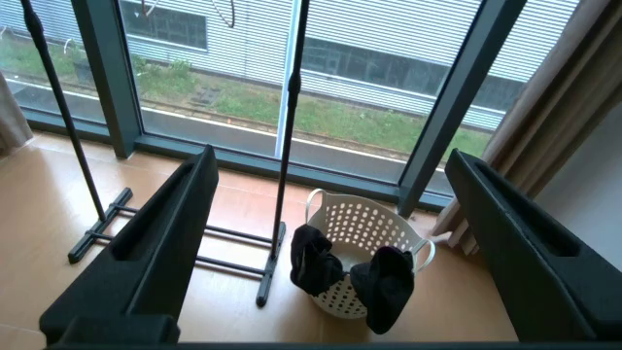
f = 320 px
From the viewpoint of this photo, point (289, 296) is 1.23 meters away.
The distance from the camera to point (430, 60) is 1.33 meters.
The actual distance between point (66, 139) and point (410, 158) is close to 1.79 meters.
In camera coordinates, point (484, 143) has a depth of 1.51 meters.
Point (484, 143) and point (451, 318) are 0.82 meters apart.
